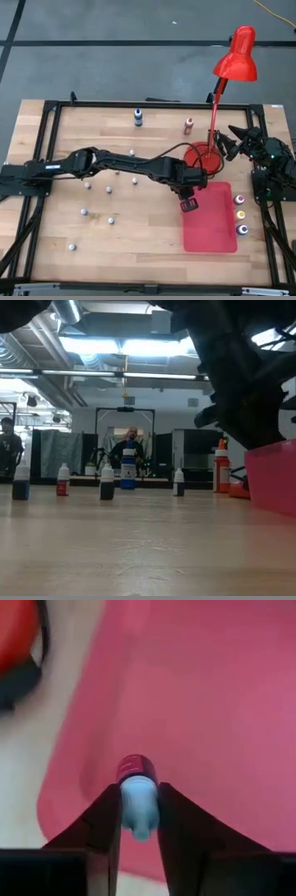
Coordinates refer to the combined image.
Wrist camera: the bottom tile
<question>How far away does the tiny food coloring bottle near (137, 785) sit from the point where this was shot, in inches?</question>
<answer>3.9 in from the camera.</answer>
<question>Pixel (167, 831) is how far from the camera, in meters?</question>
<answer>0.079 m.</answer>
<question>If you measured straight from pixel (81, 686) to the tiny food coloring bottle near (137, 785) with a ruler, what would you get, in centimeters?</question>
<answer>Approximately 9.1 cm.</answer>
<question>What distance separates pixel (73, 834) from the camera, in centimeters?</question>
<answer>About 6.2 cm.</answer>
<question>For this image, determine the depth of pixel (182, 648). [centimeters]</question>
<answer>It's roughly 17.9 cm from the lens.</answer>
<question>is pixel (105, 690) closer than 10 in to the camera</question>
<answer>yes</answer>
